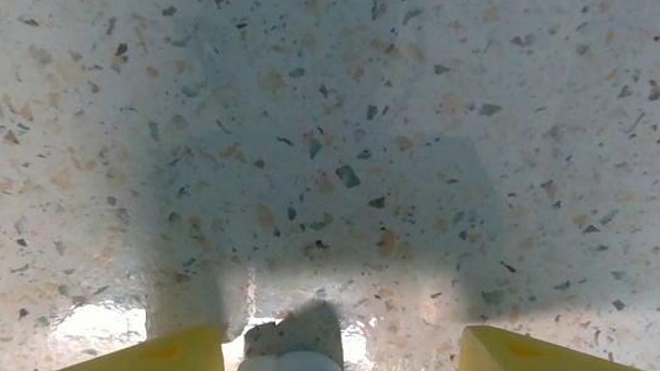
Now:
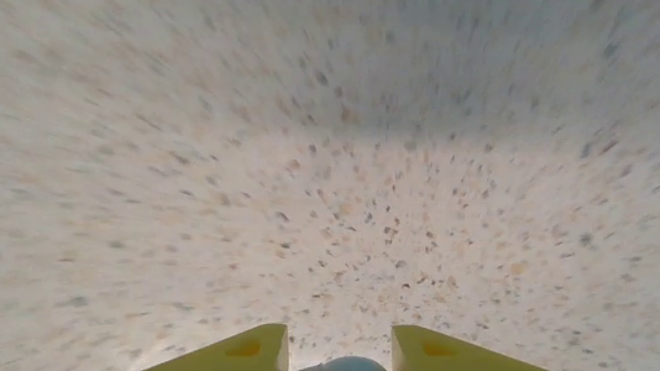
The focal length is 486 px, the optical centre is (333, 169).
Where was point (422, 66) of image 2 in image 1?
[538, 166]
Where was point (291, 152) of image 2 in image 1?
[281, 298]
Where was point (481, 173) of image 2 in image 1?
[597, 342]
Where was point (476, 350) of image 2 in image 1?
on the gripper
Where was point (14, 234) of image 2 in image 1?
out of view
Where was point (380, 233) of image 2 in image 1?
out of view
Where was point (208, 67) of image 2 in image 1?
[120, 139]
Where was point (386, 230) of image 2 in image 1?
out of view
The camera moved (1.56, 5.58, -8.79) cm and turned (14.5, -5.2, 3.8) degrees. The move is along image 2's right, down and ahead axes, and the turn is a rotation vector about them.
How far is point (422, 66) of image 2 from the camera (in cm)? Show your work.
Same point in image 1: (538, 166)
Lens distortion: small
Corrected for the turn = (538, 166) rotated by (-14.5, 5.2, -3.8) degrees = (603, 278)
Shift in y = 278 - 66 = 212 px
Pixels from centre = 278 - 169 = 109 px
Depth = (focal length * move down - pixels from centre * move ahead) / shift = (486 * 5.58 - 109 * (-8.79)) / 212 = (2711.88 - (-958.11)) / 212 = 3669.99 / 212 = 17.3 cm
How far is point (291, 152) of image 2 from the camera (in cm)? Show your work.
Same point in image 1: (281, 298)
Lens distortion: small
Corrected for the turn = (281, 298) rotated by (-14.5, 5.2, -3.8) degrees = (336, 443)
Shift in y = 443 - 152 = 291 px
Pixels from centre = 443 - 169 = 274 px
Depth = (focal length * move down - pixels from centre * move ahead) / shift = (486 * 5.58 - 274 * (-8.79)) / 291 = (2711.88 - (-2408.46)) / 291 = 5120.34 / 291 = 17.6 cm
